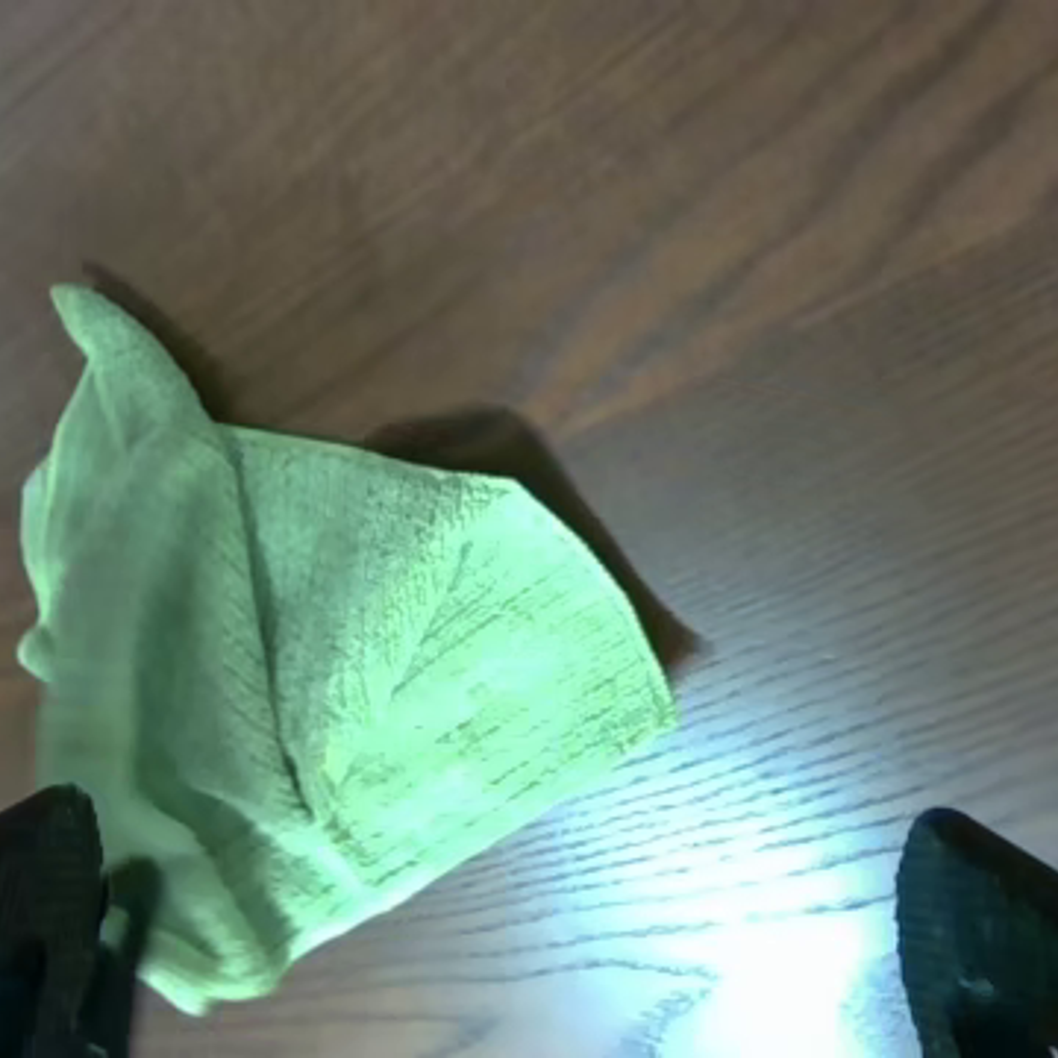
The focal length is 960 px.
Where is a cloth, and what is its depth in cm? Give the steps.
Position in the image: (339, 656)
Edge pixels: (63, 285), (440, 874)
Size in the image = √((440 − 63)² + (874 − 285)²) = 699 px
Physical size ≈ 24.8 cm
Depth = focal length × physical size / size in the image = 960 × 24.8 / 699 = 34.1 cm
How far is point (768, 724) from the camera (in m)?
0.28
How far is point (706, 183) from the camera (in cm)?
25.8
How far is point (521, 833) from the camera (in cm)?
32.5
